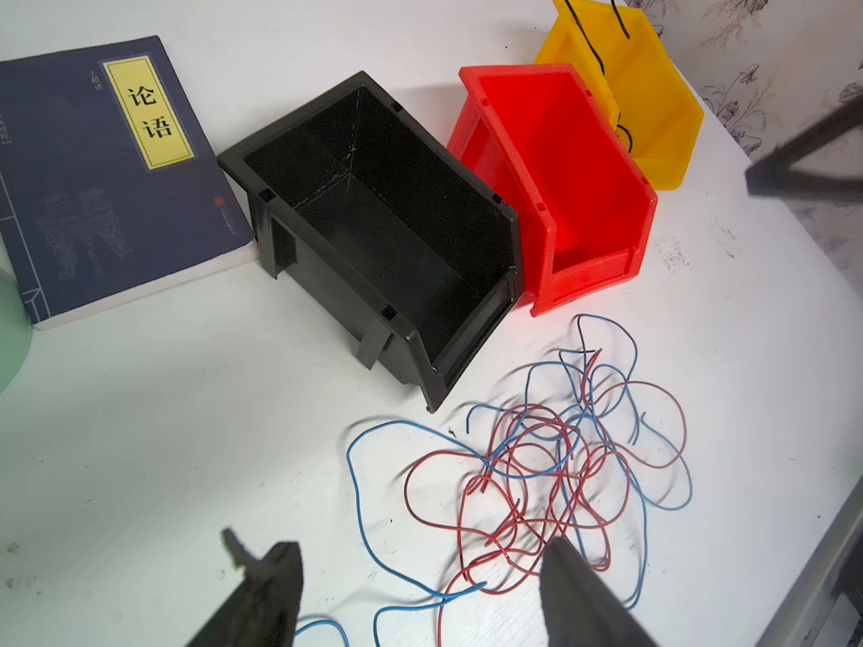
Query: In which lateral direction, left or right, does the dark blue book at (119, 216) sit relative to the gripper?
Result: left
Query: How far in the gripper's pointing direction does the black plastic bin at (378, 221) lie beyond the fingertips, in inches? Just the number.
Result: 10.2
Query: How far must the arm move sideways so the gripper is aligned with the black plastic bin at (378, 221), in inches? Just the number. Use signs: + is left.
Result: 1.4
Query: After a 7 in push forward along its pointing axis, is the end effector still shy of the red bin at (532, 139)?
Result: Yes
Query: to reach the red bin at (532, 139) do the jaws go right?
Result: Yes
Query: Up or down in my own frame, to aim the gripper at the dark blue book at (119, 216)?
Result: up
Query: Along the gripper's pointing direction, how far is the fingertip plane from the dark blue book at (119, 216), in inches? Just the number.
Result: 7.6
